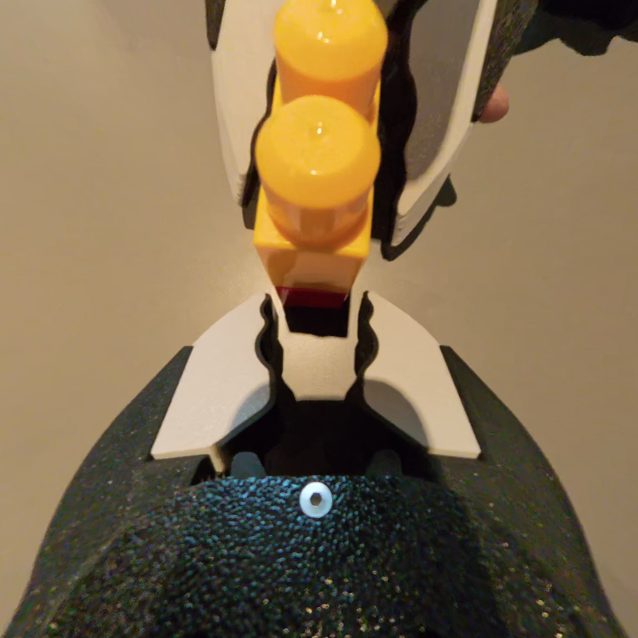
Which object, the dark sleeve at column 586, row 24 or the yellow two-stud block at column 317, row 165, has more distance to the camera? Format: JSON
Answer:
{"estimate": "dark sleeve"}
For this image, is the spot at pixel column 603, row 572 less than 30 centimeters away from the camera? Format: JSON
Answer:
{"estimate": true}
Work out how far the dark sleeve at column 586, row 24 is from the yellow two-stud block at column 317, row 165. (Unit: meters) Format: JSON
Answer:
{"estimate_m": 0.290}
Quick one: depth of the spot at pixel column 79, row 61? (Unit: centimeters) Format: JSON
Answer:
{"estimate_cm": 16.7}
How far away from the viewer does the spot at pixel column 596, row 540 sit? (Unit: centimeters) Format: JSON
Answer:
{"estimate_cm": 13.1}
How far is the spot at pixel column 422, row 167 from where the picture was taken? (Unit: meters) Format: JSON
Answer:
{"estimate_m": 0.112}
